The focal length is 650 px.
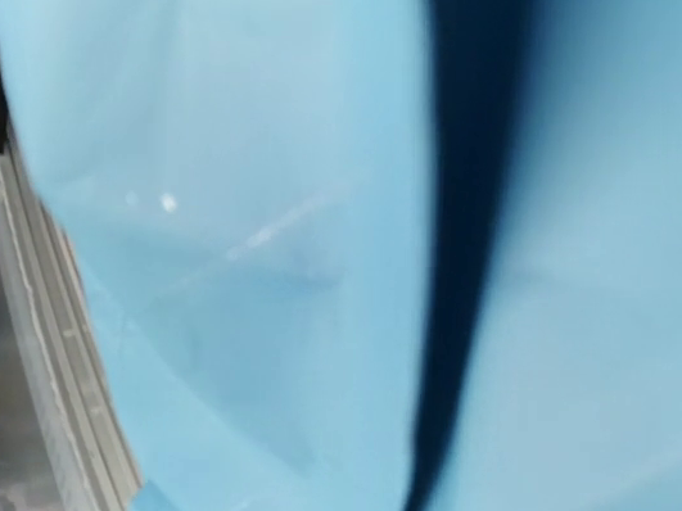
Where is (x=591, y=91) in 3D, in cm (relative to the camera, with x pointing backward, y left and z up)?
(-8.5, -3.4, 2.2)

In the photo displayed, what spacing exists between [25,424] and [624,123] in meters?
0.414

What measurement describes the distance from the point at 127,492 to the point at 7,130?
10.95 inches

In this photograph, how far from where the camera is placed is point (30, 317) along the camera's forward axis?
0.342 m

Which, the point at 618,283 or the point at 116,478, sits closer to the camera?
the point at 618,283

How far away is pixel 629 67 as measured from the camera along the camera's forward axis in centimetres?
8.0

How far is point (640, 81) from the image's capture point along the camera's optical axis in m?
0.079

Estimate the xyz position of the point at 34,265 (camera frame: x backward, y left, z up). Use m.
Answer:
(-0.341, 0.169, -0.006)

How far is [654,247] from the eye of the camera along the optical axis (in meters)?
0.081

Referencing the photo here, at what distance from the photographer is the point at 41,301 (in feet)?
1.077

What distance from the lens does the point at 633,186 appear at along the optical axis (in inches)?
3.23

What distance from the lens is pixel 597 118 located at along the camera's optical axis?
0.277 feet

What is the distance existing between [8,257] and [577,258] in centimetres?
39.1

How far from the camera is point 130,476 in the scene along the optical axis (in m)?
0.231

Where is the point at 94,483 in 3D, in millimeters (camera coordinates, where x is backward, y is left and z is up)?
(-266, 107, -99)

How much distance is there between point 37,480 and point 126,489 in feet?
0.586

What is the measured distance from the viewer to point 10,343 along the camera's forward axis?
40.7cm

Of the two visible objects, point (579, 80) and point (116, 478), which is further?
point (116, 478)

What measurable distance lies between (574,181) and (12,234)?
0.371 meters

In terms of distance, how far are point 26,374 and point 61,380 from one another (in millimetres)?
92
